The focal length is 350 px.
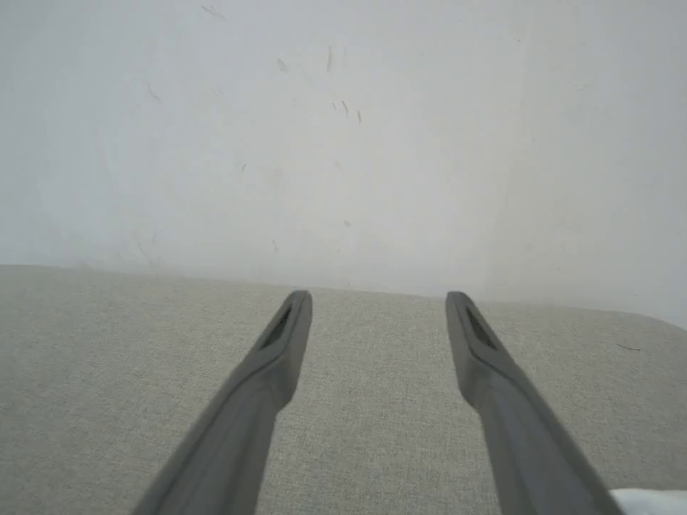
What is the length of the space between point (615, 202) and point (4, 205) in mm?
1041

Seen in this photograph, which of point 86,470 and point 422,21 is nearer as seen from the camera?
point 86,470

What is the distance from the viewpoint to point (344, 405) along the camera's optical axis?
0.890ft

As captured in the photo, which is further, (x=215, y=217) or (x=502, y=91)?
(x=215, y=217)

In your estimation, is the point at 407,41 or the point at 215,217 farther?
the point at 215,217

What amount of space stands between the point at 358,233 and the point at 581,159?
12.69 inches

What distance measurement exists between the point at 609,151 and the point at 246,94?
0.49 metres

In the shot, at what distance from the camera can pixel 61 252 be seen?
28.40 inches

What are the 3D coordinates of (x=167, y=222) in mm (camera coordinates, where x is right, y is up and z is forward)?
(-296, 59, 626)

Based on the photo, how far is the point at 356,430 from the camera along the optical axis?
0.823 feet

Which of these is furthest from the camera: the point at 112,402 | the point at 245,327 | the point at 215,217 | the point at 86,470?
the point at 215,217

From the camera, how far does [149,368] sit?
1.037 ft

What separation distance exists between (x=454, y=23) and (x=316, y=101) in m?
0.20

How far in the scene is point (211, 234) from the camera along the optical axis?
614 millimetres

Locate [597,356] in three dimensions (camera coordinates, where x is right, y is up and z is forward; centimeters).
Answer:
(24.4, -9.6, 31.3)

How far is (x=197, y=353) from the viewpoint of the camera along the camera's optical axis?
33.2cm

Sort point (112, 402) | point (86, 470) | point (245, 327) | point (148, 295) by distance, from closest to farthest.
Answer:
point (86, 470) → point (112, 402) → point (245, 327) → point (148, 295)

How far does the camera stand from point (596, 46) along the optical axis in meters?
0.38

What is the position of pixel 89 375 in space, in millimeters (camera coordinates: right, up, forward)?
(-213, -99, 313)

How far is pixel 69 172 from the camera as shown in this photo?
24.86 inches

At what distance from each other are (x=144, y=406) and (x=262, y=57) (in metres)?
0.43

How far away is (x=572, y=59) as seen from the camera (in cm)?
38.5

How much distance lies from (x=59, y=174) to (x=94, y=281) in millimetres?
272
